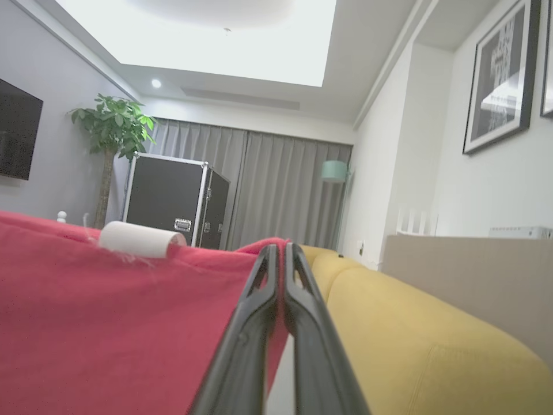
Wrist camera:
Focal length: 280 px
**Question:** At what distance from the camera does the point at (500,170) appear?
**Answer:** Roughly 120.0 centimetres from the viewpoint.

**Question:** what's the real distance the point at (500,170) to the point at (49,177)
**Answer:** Looks like 348.1 centimetres.

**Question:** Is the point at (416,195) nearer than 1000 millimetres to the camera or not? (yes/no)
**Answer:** No.

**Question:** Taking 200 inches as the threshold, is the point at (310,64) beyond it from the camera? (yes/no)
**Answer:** No.

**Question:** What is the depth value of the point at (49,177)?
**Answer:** Depth: 271.1 centimetres.

